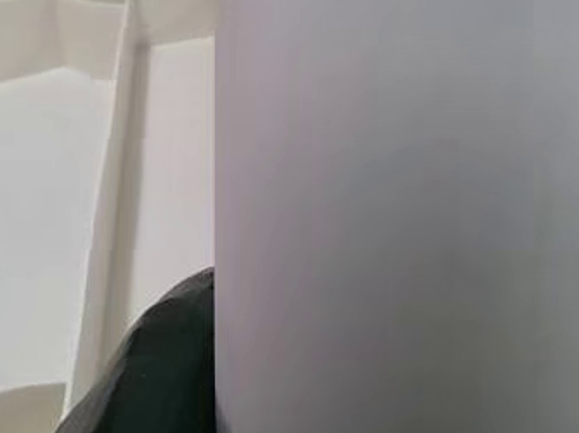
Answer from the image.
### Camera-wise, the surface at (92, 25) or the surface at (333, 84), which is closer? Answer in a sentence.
Of the two, the surface at (92, 25) and the surface at (333, 84), the one nearest the camera is the surface at (333, 84).

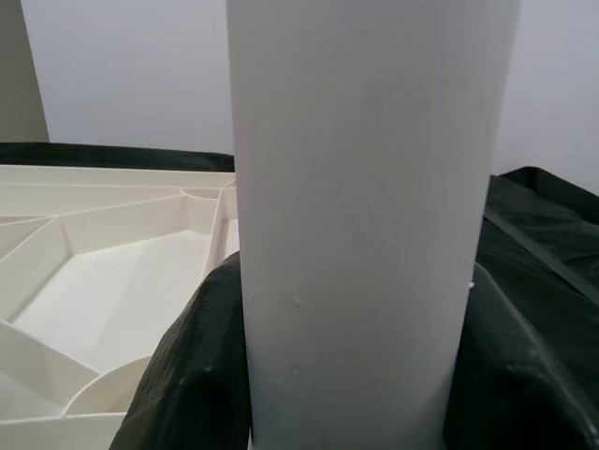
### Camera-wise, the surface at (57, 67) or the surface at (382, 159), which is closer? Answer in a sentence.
Of the two, the surface at (57, 67) and the surface at (382, 159), the one nearest the camera is the surface at (382, 159).

